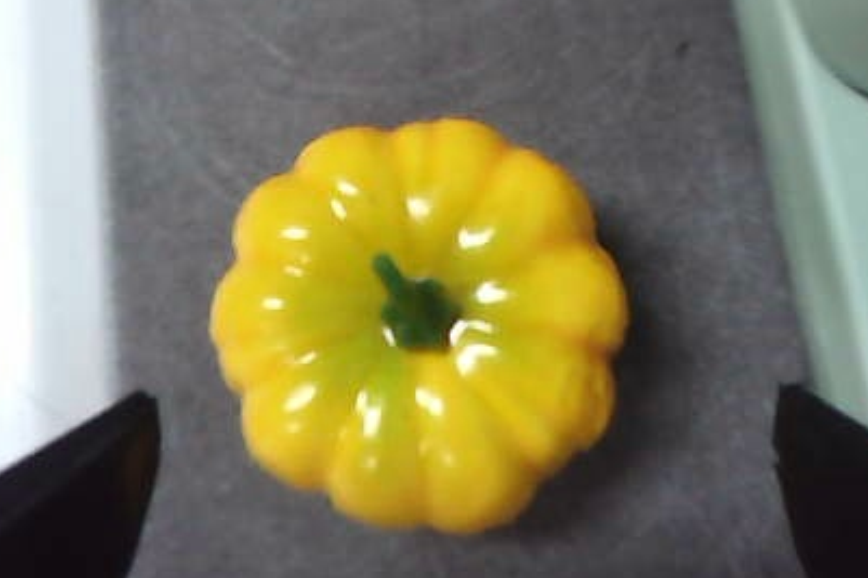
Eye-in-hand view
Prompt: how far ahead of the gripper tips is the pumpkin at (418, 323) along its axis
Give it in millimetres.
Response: 43 mm.

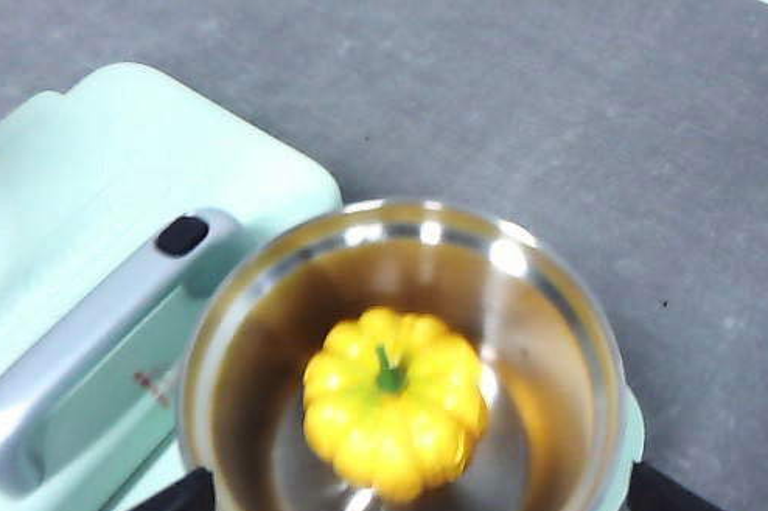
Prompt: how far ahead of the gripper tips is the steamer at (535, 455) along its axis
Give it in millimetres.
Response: 150 mm.

